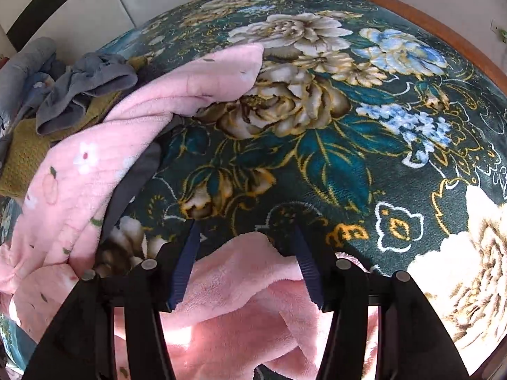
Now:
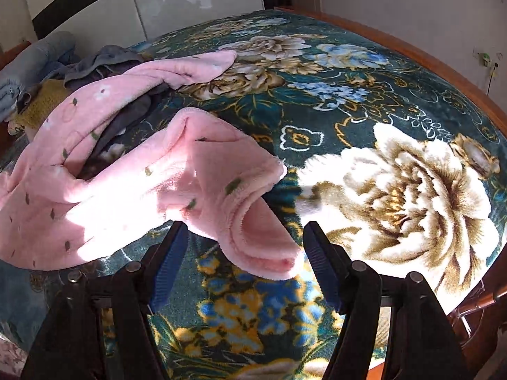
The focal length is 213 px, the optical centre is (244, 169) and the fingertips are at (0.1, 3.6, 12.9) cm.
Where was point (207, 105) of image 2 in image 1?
[251, 151]
